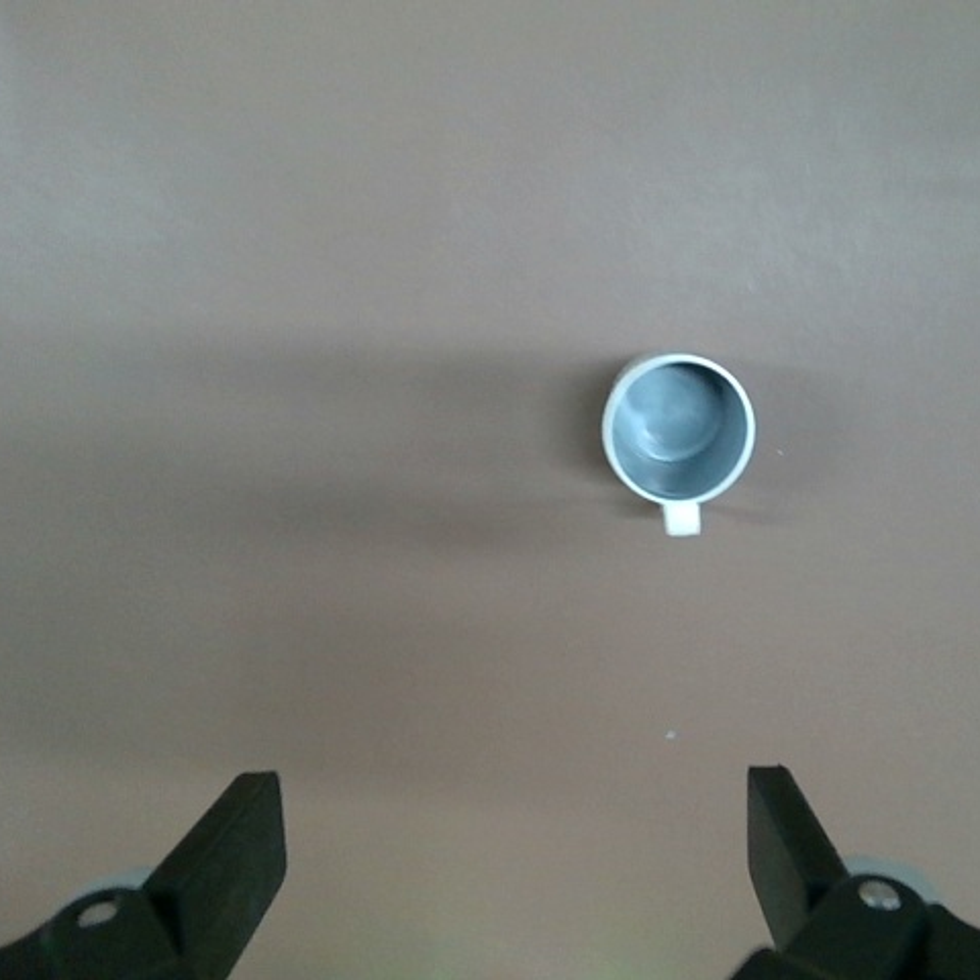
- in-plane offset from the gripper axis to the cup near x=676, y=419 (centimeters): right: 9 / up: 7
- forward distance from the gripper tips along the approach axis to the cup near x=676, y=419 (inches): 15
